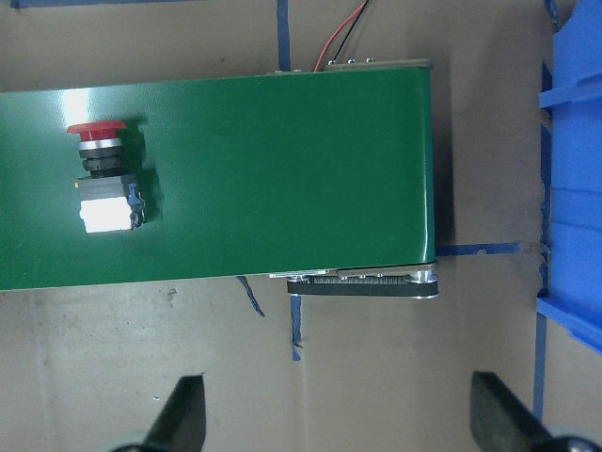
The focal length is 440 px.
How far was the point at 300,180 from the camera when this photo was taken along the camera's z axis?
33.6 cm

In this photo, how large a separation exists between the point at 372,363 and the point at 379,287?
0.113 meters

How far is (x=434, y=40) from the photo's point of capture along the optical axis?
39.1 centimetres

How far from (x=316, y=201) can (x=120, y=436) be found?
312mm

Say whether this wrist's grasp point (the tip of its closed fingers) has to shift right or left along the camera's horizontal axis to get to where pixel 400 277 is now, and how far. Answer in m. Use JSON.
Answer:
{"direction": "right", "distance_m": 0.066}

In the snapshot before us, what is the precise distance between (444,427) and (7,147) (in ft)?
1.515

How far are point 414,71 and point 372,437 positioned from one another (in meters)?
0.345

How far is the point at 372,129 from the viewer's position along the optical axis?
0.332 metres

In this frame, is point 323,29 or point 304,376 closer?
point 323,29

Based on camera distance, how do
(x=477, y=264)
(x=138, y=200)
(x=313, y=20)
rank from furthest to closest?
(x=477, y=264) > (x=313, y=20) > (x=138, y=200)

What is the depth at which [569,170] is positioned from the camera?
0.374 metres

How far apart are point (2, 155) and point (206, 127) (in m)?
0.158

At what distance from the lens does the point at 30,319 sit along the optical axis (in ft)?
1.369

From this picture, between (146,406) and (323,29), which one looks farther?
(146,406)

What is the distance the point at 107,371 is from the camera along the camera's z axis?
1.393 ft

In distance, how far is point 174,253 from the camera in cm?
34.1

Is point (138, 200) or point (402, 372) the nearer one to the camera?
point (138, 200)

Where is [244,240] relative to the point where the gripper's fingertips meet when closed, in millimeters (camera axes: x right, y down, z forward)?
(-57, -46, 180)

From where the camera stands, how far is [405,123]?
332mm

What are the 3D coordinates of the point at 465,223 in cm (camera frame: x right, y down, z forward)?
(15.3, -0.2, 41.2)

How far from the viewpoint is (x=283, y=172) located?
33.5 centimetres

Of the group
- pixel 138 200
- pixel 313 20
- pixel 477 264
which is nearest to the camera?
pixel 138 200

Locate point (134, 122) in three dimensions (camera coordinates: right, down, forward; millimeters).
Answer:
(-126, -78, 329)

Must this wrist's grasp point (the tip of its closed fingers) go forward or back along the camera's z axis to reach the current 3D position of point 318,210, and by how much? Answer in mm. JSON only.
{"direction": "forward", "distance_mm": 178}

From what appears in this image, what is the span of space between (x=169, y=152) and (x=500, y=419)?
0.284 metres

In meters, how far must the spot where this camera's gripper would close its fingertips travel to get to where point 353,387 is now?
0.291

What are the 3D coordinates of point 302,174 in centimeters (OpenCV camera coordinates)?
(0.0, -3.9, 33.5)
